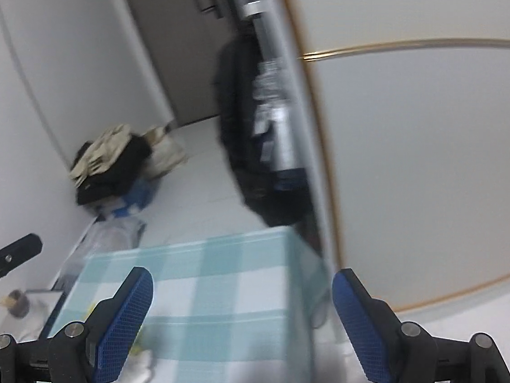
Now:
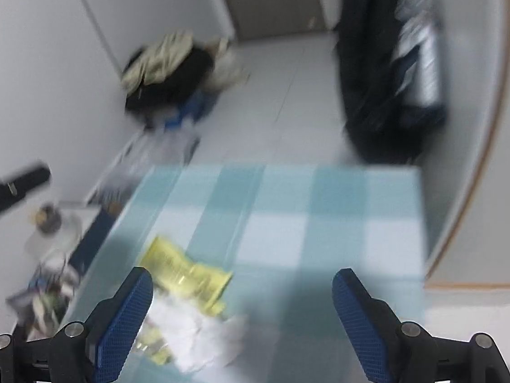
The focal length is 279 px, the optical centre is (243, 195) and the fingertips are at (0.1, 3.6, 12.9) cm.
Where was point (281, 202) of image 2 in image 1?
[181, 268]
